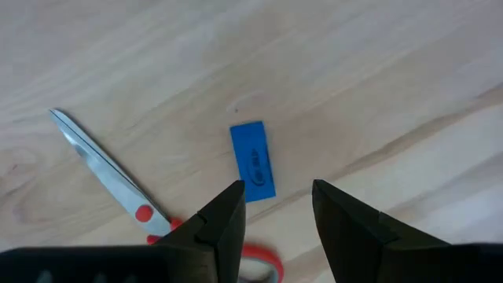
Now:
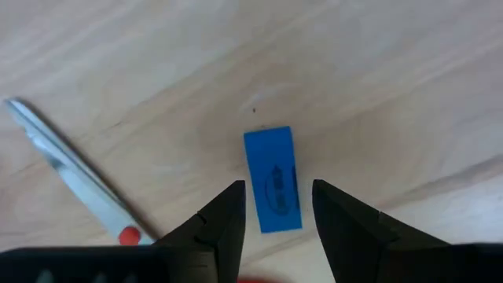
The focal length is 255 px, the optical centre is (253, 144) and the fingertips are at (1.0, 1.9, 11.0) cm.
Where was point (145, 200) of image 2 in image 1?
[155, 183]
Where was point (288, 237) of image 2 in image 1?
[266, 206]
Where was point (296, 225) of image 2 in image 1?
[271, 194]
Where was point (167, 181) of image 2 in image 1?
[172, 167]
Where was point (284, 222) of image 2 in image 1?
[262, 192]
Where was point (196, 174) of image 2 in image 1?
[194, 161]
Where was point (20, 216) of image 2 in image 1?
[51, 204]
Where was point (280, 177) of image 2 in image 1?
[257, 157]
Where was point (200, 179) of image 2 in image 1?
[196, 164]
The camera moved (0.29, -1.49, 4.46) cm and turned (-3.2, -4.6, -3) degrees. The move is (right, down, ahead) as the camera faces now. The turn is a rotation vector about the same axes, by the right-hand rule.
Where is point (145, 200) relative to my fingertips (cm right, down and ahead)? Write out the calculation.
Match in image 1: (155, 183)
Lens distortion: small
Without the rotation = (155, 183) rotated by (3.2, 4.6, 3) degrees = (177, 163)
Shift in y = 163 - 200 = -37 px
Pixels from centre = 163 - 144 = 19 px
Depth = (focal length × move down - pixels from centre × move ahead) / shift = (255 × (-1.49) - 19 × 4.46) / (-37) = (-379.95 - 84.74) / (-37) = -464.69 / (-37) = 12.6 cm
Right of the camera = (x - centre x) × depth / focal length = (145 - 253) × 12.6 / 255 = -5.3 cm
Down from the camera = (y - centre y) × depth / focal length = (200 - 144) × 12.6 / 255 = 2.8 cm
From the fingertips = (right, down, depth) - fingertips = (-5.3, 2.8, 12.6) - (1.0, 1.9, 11.0) = (-6.3, 0.9, 1.6) cm
If I closed now, would that point be between the fingertips? no
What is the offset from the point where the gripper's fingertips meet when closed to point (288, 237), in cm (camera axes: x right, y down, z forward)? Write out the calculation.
Match in image 1: (266, 206)
Lens distortion: small
Without the rotation = (266, 206) rotated by (3.2, 4.6, 3) degrees = (283, 193)
Shift in y = 193 - 237 = -44 px
Pixels from centre = 193 - 144 = 49 px
Depth = (focal length × move down - pixels from centre × move ahead) / shift = (255 × (-1.49) - 49 × 4.46) / (-44) = (-379.95 - 218.54) / (-44) = -598.49 / (-44) = 13.6 cm
Right of the camera = (x - centre x) × depth / focal length = (288 - 253) × 13.6 / 255 = 1.9 cm
Down from the camera = (y - centre y) × depth / focal length = (237 - 144) × 13.6 / 255 = 5.0 cm
From the fingertips = (right, down, depth) - fingertips = (1.9, 5.0, 13.6) - (1.0, 1.9, 11.0) = (0.9, 3.1, 2.6) cm
If I closed now, would that point be between the fingertips? no
